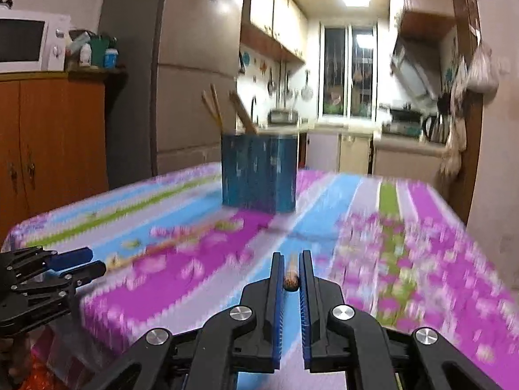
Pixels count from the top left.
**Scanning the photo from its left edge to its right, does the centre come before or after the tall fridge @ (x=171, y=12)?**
after

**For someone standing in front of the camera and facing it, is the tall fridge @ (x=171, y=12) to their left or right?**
right

